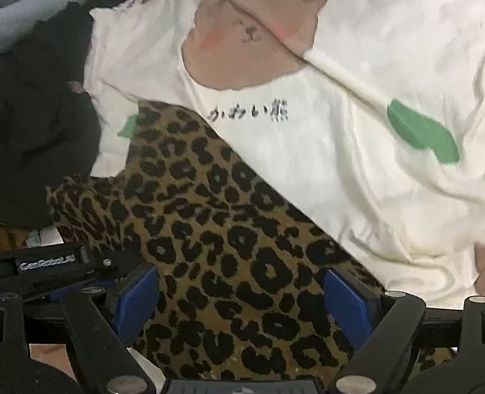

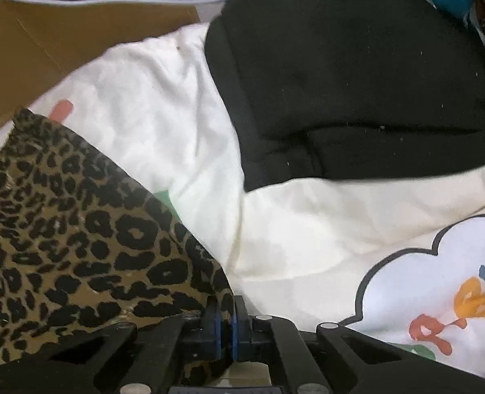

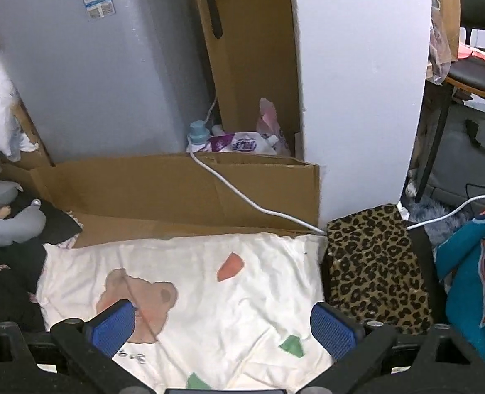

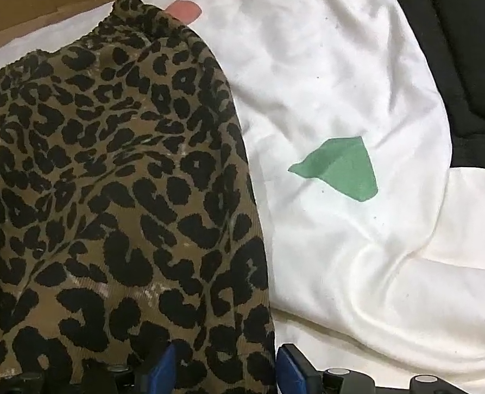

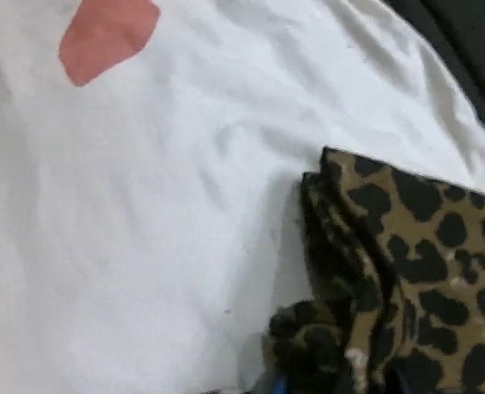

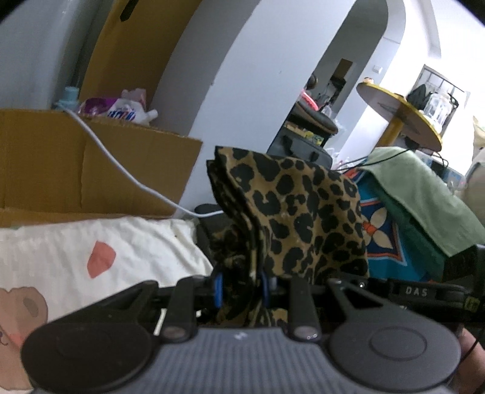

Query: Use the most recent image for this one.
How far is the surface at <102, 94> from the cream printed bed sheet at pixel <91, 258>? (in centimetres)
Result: 51.6
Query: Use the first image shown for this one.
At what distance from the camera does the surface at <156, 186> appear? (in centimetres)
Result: 33.6
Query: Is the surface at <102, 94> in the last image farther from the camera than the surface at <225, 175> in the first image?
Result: Yes.
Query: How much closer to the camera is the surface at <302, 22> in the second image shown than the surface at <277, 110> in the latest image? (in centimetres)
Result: 30.2
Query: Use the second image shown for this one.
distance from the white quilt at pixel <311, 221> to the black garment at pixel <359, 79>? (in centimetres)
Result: 11.0
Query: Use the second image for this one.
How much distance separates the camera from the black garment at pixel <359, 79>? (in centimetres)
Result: 19.5
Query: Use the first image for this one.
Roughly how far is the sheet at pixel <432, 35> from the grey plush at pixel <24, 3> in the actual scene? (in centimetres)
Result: 70.0
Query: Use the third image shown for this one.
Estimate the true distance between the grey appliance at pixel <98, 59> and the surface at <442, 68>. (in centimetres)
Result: 77.5
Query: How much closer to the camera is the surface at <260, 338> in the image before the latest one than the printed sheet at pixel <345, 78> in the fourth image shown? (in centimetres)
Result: 9.4
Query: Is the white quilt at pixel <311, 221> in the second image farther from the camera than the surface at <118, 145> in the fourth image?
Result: No.
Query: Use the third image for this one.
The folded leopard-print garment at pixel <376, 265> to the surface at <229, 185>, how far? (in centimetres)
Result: 37.3
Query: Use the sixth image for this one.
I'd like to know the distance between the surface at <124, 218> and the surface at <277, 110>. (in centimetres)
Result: 45.3
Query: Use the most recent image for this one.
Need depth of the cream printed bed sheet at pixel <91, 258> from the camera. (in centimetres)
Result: 33.0
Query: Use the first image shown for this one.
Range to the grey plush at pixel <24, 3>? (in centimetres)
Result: 59.6
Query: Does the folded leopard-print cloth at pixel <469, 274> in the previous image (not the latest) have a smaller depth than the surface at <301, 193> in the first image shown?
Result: Yes.
